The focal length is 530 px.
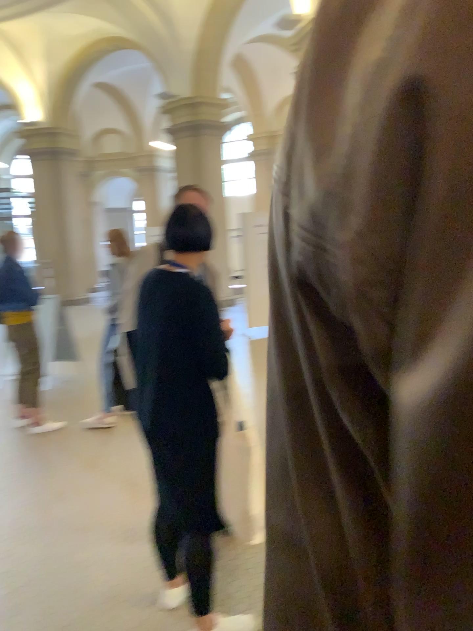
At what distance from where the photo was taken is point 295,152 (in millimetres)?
186

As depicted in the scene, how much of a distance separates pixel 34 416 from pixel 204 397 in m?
3.08

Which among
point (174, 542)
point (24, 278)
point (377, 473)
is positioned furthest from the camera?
point (24, 278)

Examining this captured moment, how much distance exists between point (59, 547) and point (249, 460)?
4.50 ft

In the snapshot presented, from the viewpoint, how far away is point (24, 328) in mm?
4336

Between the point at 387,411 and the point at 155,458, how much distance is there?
187 cm

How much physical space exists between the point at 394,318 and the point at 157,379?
1706 millimetres

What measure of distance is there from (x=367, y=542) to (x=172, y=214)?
1772 mm

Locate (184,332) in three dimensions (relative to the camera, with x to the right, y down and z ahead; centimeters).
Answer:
(-18, 6, 177)

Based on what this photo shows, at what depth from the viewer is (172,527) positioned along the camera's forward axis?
78.3 inches

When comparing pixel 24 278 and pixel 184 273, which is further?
pixel 24 278

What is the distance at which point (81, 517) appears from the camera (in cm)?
291

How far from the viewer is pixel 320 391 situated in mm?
207

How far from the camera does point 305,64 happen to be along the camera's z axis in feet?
0.66

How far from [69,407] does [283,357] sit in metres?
5.05

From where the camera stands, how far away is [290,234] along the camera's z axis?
182 mm

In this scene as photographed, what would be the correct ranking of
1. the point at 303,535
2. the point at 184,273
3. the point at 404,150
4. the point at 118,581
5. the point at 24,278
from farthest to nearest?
the point at 24,278, the point at 118,581, the point at 184,273, the point at 303,535, the point at 404,150

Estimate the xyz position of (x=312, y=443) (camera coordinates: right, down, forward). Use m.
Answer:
(0.03, 0.06, 0.24)

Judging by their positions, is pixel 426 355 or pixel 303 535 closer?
pixel 426 355

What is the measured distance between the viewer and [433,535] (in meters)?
0.16

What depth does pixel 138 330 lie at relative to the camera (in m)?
1.92

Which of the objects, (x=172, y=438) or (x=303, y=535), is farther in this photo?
(x=172, y=438)

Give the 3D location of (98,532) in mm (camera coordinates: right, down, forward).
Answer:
(-728, 1145, 2752)
